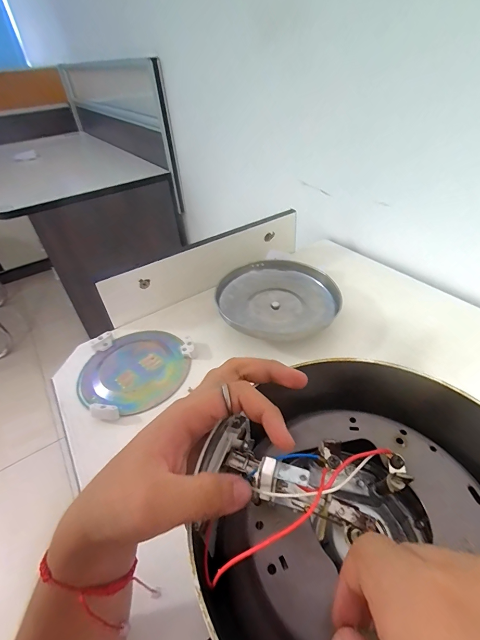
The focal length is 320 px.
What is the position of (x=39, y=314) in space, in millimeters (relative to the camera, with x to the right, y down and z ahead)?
(-1075, -32, 1715)

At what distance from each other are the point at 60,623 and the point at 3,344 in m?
1.566

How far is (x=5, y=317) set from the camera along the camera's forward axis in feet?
5.425

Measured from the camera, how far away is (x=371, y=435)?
0.239 meters

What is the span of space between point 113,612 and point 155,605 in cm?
6.2

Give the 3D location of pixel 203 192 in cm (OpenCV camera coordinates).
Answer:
(-14.3, -49.6, 124.3)

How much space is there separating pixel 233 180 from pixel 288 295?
2.905ft

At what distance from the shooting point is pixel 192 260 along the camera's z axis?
0.545 metres

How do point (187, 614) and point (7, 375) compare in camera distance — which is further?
point (7, 375)

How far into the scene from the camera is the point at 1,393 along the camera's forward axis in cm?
152.7

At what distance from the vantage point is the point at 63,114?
2074 mm

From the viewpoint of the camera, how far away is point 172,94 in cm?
93.2

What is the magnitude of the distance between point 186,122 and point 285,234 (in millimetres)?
669

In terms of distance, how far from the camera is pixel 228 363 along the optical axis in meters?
0.242

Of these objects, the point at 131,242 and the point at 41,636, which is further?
the point at 131,242

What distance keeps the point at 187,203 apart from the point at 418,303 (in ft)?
3.310

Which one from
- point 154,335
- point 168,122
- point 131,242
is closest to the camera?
point 154,335

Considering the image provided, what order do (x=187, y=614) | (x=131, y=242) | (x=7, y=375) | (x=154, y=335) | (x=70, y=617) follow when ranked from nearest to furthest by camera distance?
(x=70, y=617)
(x=187, y=614)
(x=154, y=335)
(x=131, y=242)
(x=7, y=375)

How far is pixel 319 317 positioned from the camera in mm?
485

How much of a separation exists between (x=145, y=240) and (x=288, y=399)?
1.211m

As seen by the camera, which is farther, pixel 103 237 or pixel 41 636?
pixel 103 237

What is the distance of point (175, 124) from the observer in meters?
1.015

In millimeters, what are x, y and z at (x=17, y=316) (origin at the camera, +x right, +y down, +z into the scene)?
(-1178, -18, 1694)
